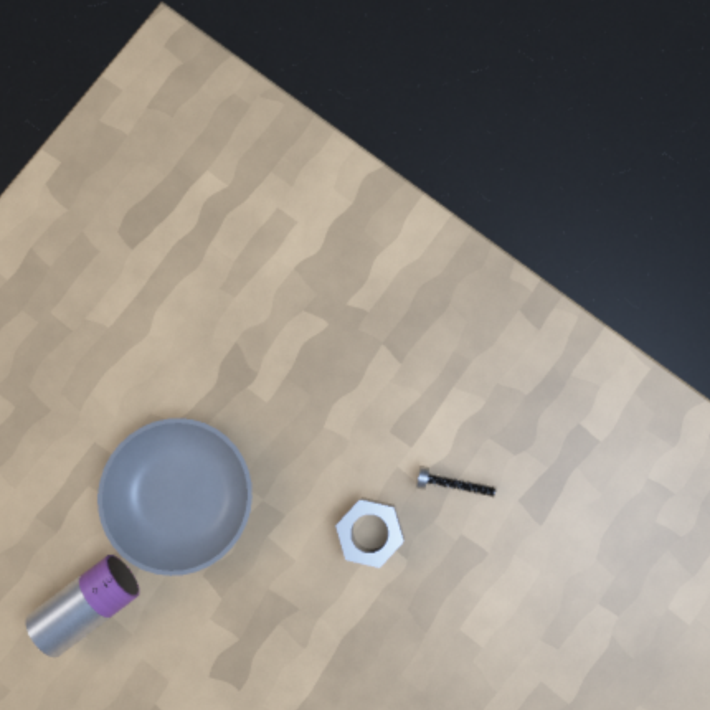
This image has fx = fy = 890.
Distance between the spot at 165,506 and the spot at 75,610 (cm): 8 cm
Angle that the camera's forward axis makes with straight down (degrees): 7 degrees
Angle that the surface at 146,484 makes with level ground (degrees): 4 degrees
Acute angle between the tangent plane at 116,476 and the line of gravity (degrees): 42 degrees
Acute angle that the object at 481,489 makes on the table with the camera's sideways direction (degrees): 12 degrees
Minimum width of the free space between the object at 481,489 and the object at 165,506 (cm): 11 cm
